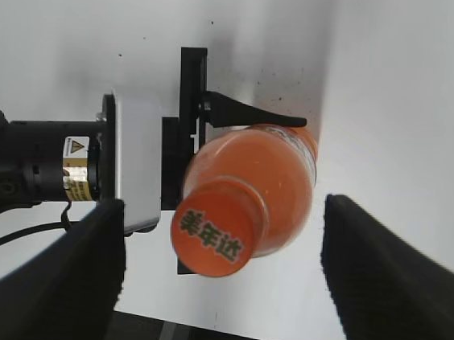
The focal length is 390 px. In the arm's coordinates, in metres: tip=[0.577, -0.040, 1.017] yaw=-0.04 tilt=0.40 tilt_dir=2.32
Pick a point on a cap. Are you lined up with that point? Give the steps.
Cap: at (213, 236)
Going straight down, the gripper lands at: (227, 222)
Offset right in the image ≈ -0.004 m
Offset up in the image ≈ -0.004 m
Image right, in the arm's axes = (cos(yaw), sin(yaw)) = (cos(-0.04), sin(-0.04)) = (0.999, -0.040)
Image up, in the arm's axes = (-sin(yaw), cos(yaw)) = (0.040, 0.999)
Move = offset right × image right + offset up × image up = -0.004 × (0.999, -0.040) + (-0.004) × (0.040, 0.999) = (-0.004, -0.004) m
Target = tip + move = (0.577, -0.040) + (-0.004, -0.004) = (0.573, -0.044) m
Length of the move = √((-0.004)² + (-0.004)²) = 0.006 m
Lined up (within 0.02 m)? 0.006 < 0.02, so yes
